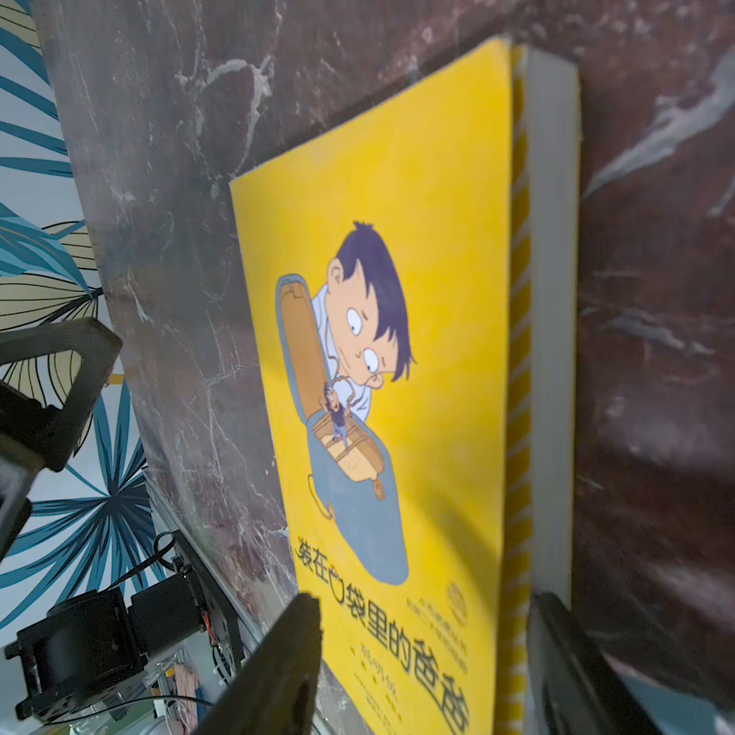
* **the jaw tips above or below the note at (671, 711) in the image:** above
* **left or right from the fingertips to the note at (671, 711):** right
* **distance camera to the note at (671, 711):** 9.5 cm
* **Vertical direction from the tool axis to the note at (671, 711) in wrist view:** down
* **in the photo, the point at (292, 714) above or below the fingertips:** below
